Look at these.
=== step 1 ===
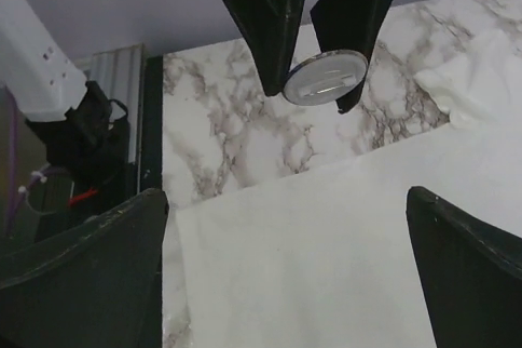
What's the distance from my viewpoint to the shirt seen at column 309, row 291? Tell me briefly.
Around 0.462 m.
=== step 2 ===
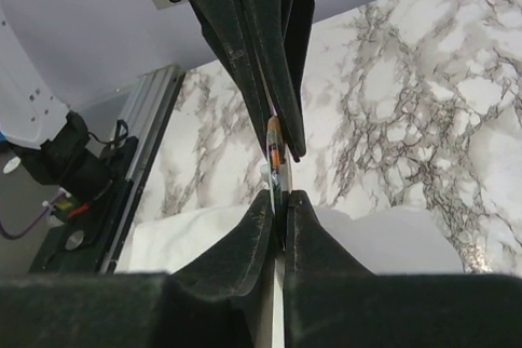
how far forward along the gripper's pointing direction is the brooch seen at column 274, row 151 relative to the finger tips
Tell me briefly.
0.005 m or so.
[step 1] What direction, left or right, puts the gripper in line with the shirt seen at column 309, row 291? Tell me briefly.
Right, as far as I can tell.
